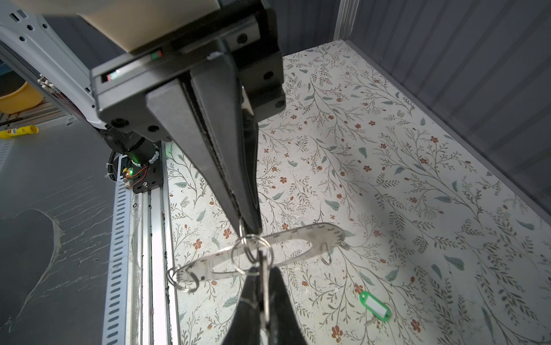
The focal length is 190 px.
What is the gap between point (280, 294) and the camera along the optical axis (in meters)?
0.074

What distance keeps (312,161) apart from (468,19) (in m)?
0.441

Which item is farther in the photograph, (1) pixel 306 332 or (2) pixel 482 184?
(2) pixel 482 184

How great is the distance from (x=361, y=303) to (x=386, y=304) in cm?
4.1

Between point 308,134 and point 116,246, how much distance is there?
1.668 ft

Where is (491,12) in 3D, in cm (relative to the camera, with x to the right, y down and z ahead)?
(45.4, -29.0, 38.8)

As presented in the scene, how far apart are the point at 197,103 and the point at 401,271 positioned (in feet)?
1.407

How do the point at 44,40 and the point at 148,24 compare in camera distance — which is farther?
the point at 44,40

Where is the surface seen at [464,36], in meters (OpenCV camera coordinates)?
(0.452, -0.278, 0.438)

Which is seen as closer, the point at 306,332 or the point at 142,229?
the point at 306,332

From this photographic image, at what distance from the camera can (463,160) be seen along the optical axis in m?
0.448

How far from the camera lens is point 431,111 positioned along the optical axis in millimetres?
556

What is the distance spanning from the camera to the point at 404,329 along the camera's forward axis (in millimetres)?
308

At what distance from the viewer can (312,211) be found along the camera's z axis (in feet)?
1.371

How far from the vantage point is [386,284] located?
340 mm

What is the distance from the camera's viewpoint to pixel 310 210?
419 mm

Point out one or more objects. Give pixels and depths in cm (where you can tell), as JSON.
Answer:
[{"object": "split ring", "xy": [233, 254]}, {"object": "green key tag", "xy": [375, 306], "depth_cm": 32.2}, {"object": "floral table", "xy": [387, 149], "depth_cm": 48.0}]

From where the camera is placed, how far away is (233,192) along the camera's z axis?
0.301ft
